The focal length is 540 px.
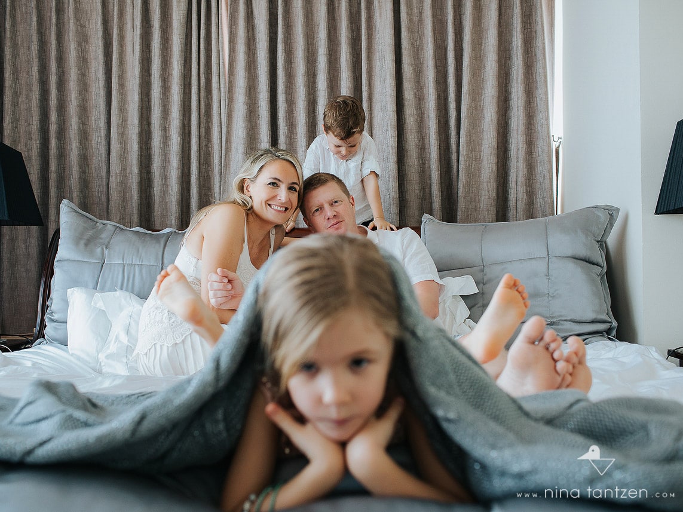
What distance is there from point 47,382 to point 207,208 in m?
1.13

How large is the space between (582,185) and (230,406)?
2.31 metres

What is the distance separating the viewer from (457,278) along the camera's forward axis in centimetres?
202

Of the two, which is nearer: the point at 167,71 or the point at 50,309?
the point at 50,309

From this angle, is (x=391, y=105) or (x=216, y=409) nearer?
(x=216, y=409)

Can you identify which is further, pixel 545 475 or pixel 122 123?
pixel 122 123

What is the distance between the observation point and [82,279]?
6.89 feet

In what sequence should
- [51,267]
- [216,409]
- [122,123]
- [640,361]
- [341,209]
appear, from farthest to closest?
[122,123], [51,267], [341,209], [640,361], [216,409]

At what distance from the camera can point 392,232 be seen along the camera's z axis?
6.74ft

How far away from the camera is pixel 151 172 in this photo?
2852 millimetres

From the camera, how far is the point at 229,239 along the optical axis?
1693 mm

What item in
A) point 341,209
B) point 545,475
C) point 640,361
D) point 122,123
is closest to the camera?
point 545,475

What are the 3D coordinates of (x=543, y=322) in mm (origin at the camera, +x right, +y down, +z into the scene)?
(350, 115, 944)

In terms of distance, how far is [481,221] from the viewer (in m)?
2.73

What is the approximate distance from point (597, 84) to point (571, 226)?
74 centimetres

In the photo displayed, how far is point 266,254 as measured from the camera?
6.47 feet

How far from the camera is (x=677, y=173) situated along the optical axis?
1.79m

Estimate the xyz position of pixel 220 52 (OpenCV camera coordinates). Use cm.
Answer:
(-64, -107, 286)

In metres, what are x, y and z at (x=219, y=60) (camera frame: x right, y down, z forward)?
(-0.64, -1.02, 2.85)

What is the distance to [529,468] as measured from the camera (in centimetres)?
56

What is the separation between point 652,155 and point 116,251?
2.04m

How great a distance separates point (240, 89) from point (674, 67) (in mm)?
1911

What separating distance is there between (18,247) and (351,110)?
1853 millimetres
